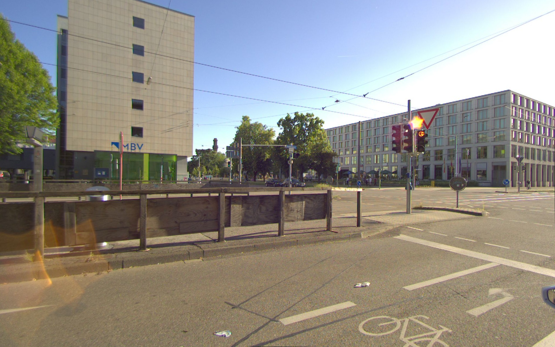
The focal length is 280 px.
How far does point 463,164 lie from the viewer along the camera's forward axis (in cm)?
7805

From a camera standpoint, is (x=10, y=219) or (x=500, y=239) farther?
(x=500, y=239)

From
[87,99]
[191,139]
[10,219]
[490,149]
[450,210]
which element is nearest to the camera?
[10,219]

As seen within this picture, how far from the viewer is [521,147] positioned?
2903 inches

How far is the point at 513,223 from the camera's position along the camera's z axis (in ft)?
30.5

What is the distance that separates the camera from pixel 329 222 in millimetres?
8217

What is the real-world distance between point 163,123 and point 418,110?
1324 inches

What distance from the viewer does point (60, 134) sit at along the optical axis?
43.0 m

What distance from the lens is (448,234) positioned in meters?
7.28

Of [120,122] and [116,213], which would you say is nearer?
[116,213]

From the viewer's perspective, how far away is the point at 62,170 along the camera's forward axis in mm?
43326

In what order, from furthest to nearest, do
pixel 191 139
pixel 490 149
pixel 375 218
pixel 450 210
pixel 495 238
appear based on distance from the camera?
pixel 490 149 → pixel 191 139 → pixel 450 210 → pixel 375 218 → pixel 495 238

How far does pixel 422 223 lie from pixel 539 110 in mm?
100170

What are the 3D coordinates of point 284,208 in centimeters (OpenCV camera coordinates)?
(11, 74, 661)

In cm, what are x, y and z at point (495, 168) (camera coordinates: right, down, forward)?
(5439, -184, 7183)

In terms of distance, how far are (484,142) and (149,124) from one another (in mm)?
79123

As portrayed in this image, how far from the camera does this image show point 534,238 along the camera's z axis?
23.2 ft

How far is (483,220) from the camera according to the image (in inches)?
383

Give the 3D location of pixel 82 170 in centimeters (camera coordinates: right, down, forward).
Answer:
(-2296, -62, 3315)

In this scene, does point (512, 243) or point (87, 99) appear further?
point (87, 99)

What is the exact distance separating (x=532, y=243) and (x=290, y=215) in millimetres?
5717

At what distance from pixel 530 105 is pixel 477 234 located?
96.5m

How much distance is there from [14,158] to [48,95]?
39.6m
